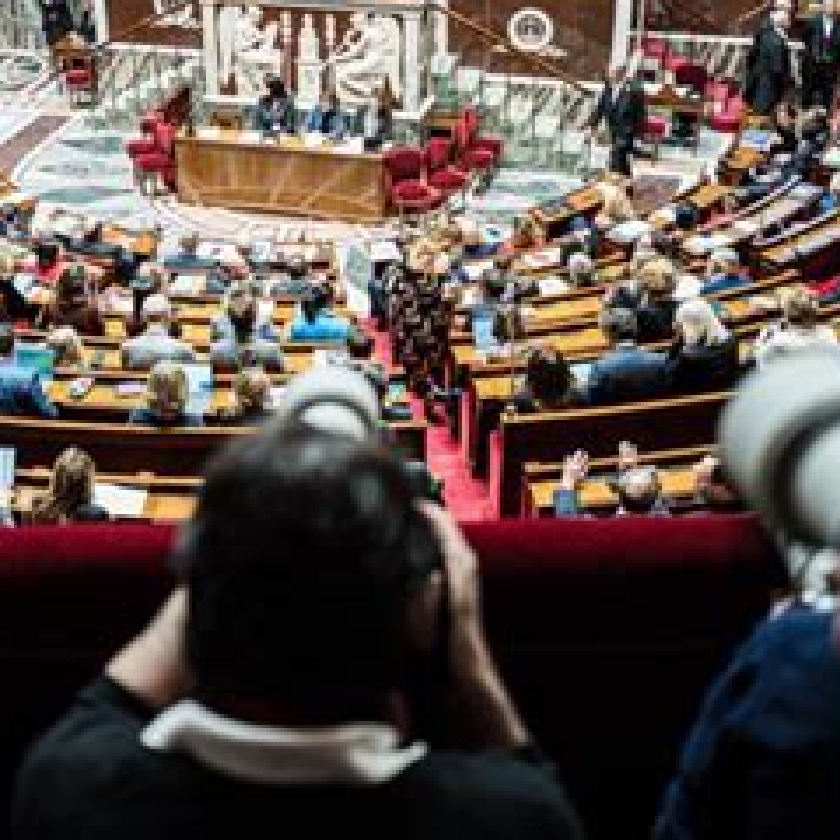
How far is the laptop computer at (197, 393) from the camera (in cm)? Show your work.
Edge pixels: (196, 362), (202, 416)
Actual size ~ 26.6 cm
Size in the image = sqrt((202 - 196)**2 + (416 - 362)**2) = 54 px
Focal length ~ 1300 px
Distance = focal length * actual size / size in the image = 1300 * 26.6 / 54 = 640.4 cm
